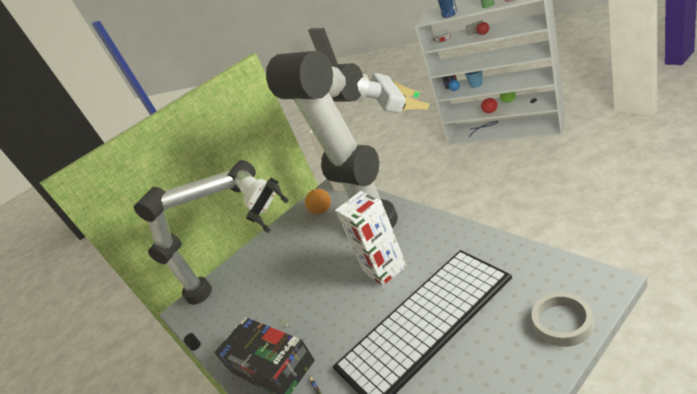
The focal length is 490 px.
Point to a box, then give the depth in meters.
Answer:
(265, 356), 0.917 meters

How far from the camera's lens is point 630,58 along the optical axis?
86.10 inches

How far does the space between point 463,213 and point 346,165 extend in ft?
4.065

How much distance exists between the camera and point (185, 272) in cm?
118.4

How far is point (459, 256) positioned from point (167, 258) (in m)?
0.653

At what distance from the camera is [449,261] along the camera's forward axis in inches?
40.28

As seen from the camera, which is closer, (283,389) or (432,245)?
(283,389)

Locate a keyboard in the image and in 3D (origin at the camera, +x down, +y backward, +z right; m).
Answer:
(421, 325), at (0.238, -0.914, 0.135)

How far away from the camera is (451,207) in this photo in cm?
225.9

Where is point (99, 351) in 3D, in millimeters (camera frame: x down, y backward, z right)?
(724, -2308, -1161)

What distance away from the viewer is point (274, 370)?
88.4 centimetres

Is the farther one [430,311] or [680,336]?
[680,336]

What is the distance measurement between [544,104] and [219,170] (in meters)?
1.697

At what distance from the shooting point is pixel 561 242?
1.870 m

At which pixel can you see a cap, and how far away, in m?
(191, 341), 1.082 m

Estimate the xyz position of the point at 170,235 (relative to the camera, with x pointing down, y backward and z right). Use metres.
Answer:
(0.089, -1.130, -0.407)

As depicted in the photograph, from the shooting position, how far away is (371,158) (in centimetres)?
111.1

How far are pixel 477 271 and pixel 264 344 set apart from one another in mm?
438

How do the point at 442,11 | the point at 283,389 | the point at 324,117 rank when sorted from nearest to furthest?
1. the point at 283,389
2. the point at 324,117
3. the point at 442,11

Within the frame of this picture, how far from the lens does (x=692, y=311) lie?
4.867 ft
